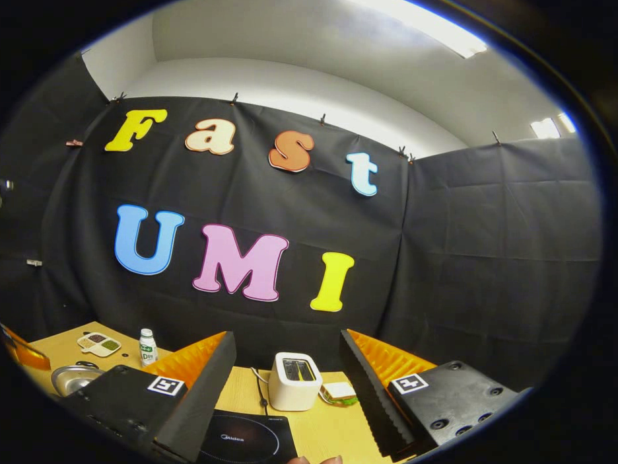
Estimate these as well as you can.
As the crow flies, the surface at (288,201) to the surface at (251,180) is 0.207 m.
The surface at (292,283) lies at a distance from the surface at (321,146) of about 0.825 m.
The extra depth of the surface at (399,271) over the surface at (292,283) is 0.186 m.
